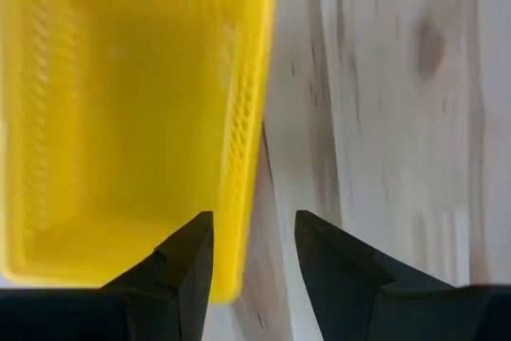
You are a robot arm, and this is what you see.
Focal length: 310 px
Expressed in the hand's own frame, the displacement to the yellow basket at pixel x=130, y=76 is 7.2 centimeters left, 4.7 centimeters up and 9.9 centimeters forward.
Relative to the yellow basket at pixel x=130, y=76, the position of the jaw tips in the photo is lower.
